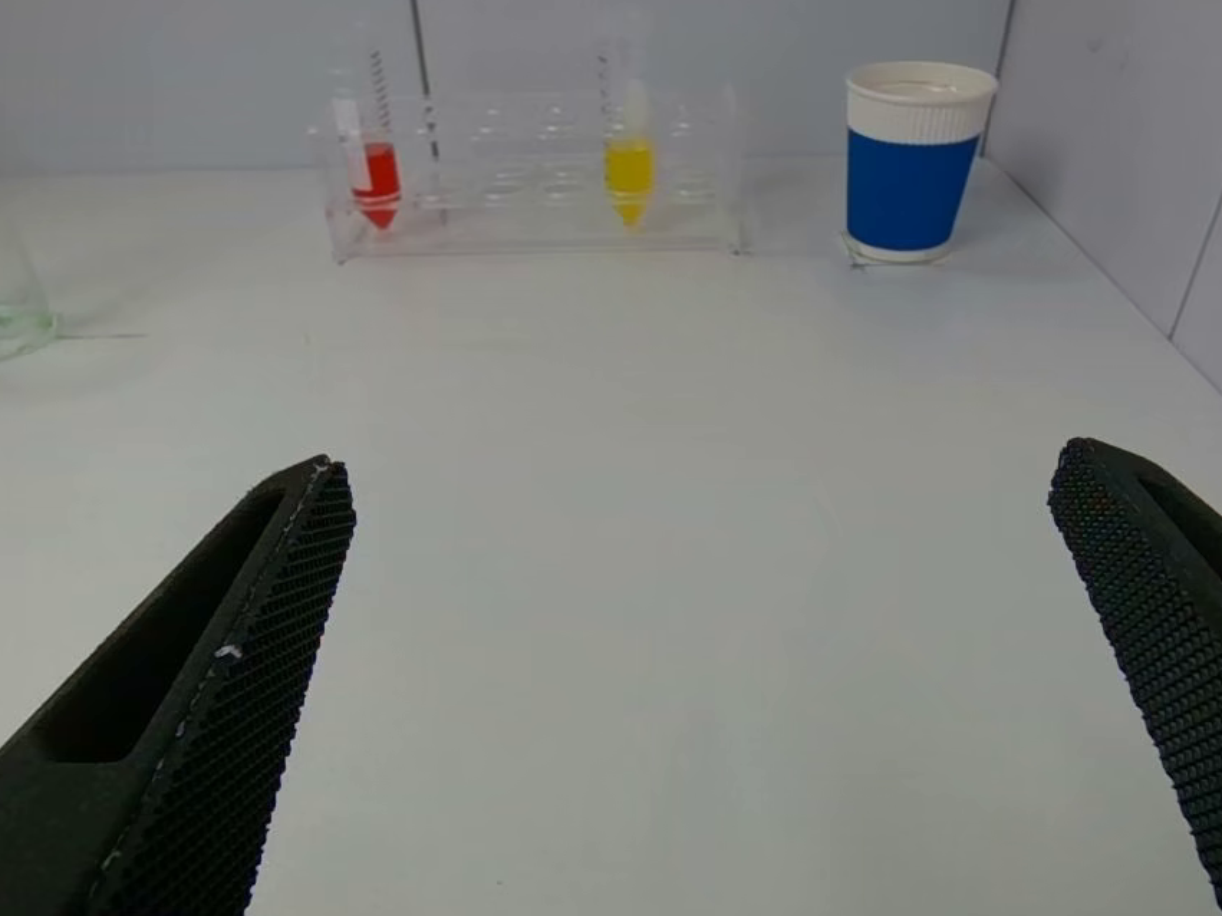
Measure the width of the cup @ <919, 104> from the image.
0.063 m
How much length does the cup @ <919, 104> have?
0.109 m
